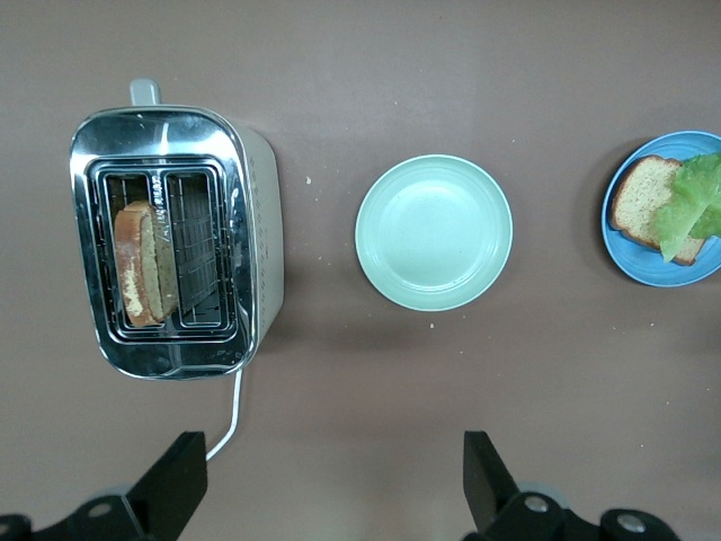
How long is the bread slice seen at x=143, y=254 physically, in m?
0.104
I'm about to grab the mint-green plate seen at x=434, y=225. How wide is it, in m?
0.198
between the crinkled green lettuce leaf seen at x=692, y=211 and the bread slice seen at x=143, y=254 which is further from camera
crinkled green lettuce leaf
